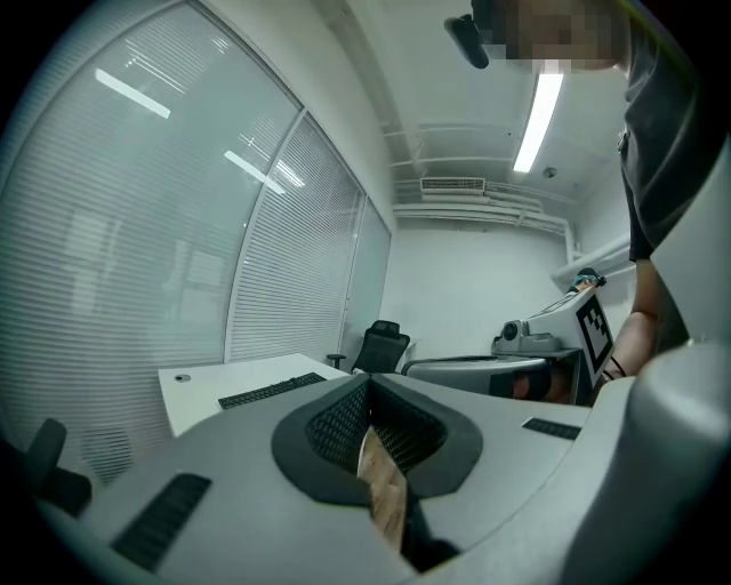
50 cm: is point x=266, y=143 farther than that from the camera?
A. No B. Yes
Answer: B.
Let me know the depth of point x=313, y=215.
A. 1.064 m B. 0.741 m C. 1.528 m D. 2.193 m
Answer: A.
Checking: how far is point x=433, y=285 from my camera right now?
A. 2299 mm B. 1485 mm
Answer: A.
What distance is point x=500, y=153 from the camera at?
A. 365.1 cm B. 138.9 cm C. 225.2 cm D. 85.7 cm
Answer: B.
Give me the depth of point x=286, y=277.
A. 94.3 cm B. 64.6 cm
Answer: A.
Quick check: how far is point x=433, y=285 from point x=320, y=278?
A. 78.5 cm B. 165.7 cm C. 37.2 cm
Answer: B.
